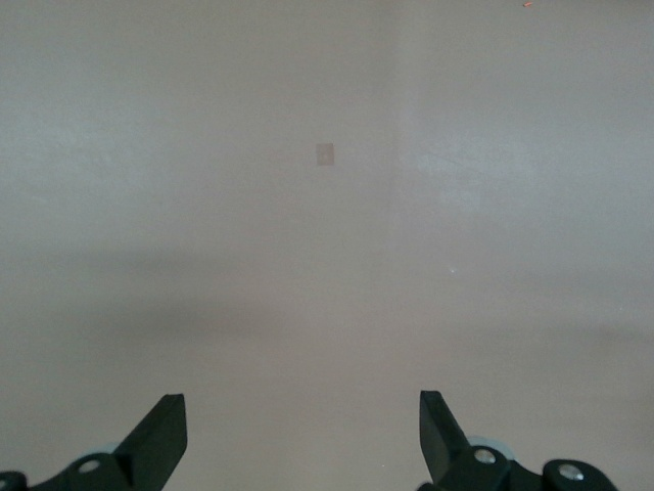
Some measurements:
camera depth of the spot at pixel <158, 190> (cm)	54.3
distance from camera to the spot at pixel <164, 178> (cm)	54.1
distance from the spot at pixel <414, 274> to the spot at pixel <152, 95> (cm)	43.5
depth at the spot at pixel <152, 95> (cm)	52.7
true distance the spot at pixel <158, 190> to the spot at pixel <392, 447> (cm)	51.0
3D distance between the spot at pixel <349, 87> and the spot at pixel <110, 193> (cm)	35.8
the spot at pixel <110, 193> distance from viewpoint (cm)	54.1
